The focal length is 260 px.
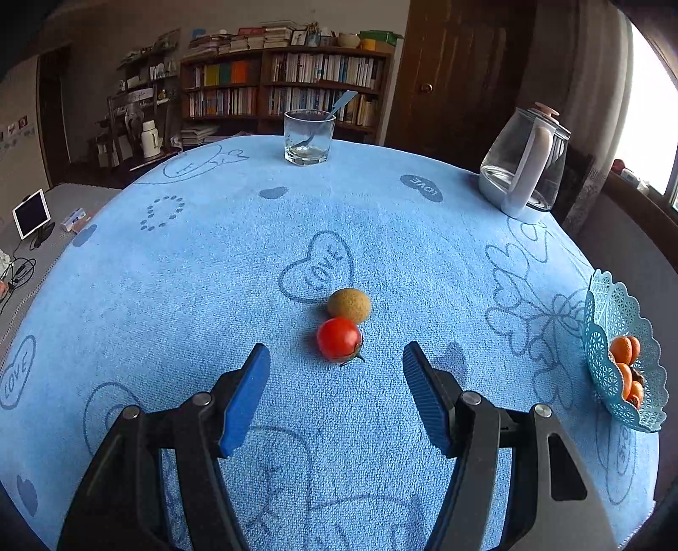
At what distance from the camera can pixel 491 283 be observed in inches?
8.85

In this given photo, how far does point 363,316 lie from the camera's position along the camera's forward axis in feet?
0.563

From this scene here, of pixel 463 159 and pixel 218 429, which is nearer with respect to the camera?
pixel 218 429

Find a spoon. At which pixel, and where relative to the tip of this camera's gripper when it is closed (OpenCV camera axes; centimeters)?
(309, 137), offset (-3.8, -23.7, 20.3)

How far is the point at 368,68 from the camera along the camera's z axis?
3.935 feet

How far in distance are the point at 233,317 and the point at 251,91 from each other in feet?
6.401

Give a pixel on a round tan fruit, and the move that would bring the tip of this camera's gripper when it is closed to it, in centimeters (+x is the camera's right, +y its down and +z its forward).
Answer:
(348,303), offset (0.9, -1.9, 3.8)

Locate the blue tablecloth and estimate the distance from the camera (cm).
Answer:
[212,297], 17.5 cm

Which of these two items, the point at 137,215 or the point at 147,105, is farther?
the point at 147,105

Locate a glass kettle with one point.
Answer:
(523, 173)

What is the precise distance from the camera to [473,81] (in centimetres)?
115.6

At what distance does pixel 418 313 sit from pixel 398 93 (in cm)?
178.0

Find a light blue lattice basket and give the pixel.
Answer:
[593,339]

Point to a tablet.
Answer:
[28,214]

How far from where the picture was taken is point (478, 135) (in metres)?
1.394

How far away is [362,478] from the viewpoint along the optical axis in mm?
108

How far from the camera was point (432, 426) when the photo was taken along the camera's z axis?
0.246 feet

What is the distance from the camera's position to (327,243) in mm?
231

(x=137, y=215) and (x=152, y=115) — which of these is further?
(x=152, y=115)

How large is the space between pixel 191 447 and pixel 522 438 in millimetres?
99

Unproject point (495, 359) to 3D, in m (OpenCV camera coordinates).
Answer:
(0.124, 0.062, 0.167)

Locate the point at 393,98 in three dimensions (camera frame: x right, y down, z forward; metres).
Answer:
(0.386, -1.219, 1.419)

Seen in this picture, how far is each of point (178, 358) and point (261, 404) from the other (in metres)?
0.062
